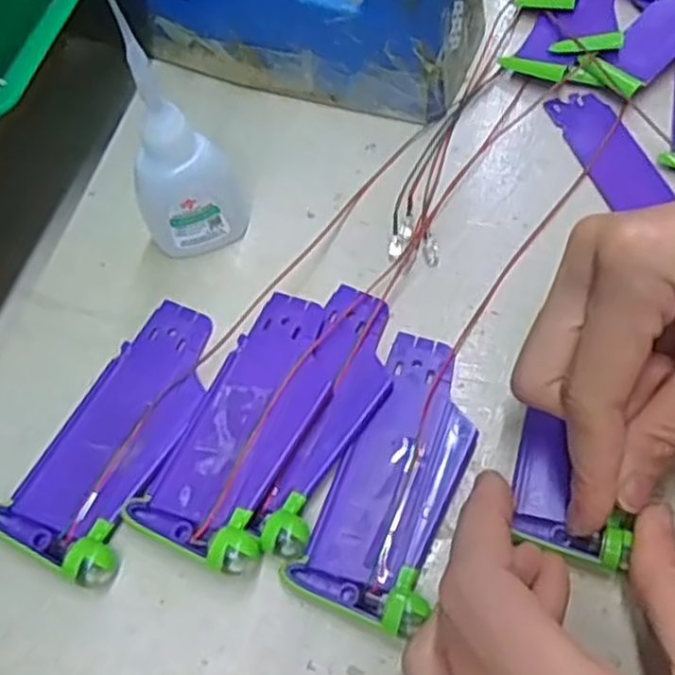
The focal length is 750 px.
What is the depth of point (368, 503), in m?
0.231
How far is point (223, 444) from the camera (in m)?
0.236
